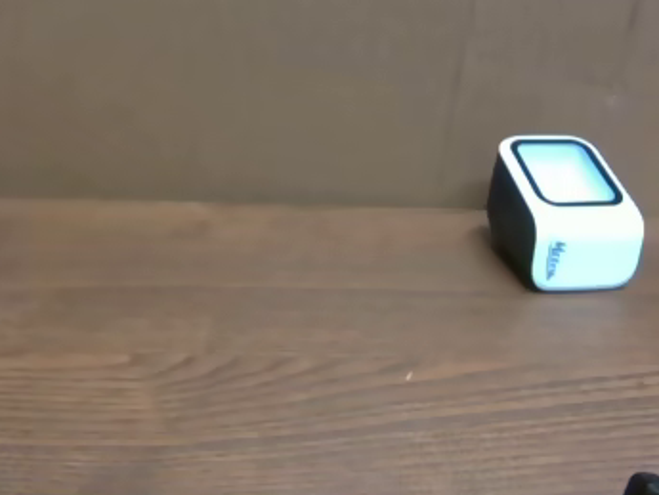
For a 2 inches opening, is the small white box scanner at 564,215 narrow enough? no
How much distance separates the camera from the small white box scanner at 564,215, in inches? roughly 18.5 inches
